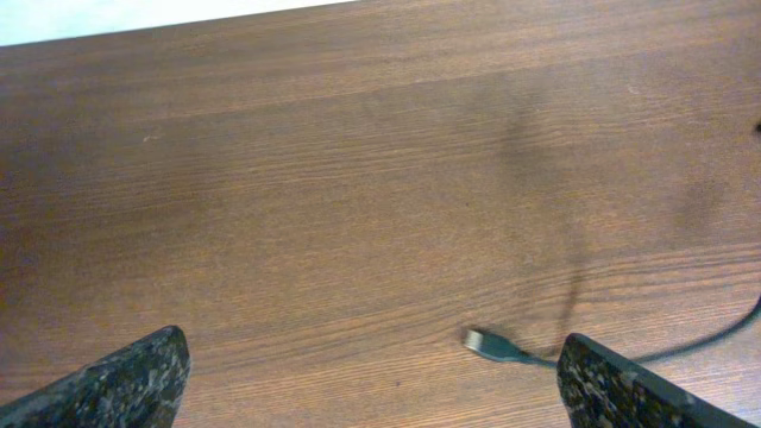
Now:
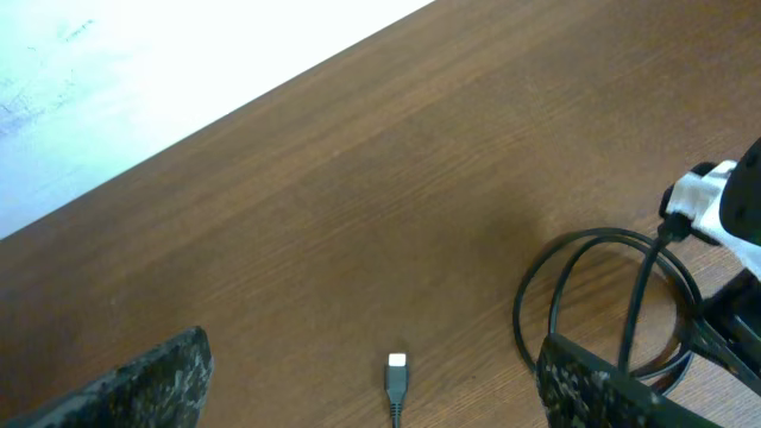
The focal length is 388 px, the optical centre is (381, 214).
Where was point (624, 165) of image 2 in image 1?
[700, 193]
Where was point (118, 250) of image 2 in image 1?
[165, 92]
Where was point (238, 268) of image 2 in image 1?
[285, 151]
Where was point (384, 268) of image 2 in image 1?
[434, 203]
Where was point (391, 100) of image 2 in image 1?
[490, 51]
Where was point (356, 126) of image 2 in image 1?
[446, 62]
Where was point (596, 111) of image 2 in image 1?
[689, 134]
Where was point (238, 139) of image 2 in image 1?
[323, 32]
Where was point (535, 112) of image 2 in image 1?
[629, 113]
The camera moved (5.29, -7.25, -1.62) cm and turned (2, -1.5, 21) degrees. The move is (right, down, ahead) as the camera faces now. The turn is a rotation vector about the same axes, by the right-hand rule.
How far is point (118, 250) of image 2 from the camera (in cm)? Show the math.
Same point in image 1: (165, 92)
Lens distortion: small
Corrected for the turn = (165, 92) rotated by (-2, 1.5, -21) degrees = (153, 190)
Shift in y = 190 - 250 = -60 px
Pixels from centre = 190 - 214 = -24 px
Depth = (focal length * move down - pixels from centre * move ahead) / shift = (388 * (-7.25) - (-24) * (-1.62)) / (-60) = (-2813 - 38.88) / (-60) = -2851.88 / (-60) = 47.5 cm
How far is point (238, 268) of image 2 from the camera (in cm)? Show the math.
Same point in image 1: (285, 151)
Lens distortion: small
Corrected for the turn = (285, 151) rotated by (-2, 1.5, -21) degrees = (282, 201)
Shift in y = 201 - 268 = -67 px
Pixels from centre = 201 - 214 = -13 px
Depth = (focal length * move down - pixels from centre * move ahead) / shift = (388 * (-7.25) - (-13) * (-1.62)) / (-67) = (-2813 - 21.06) / (-67) = -2834.06 / (-67) = 42.3 cm
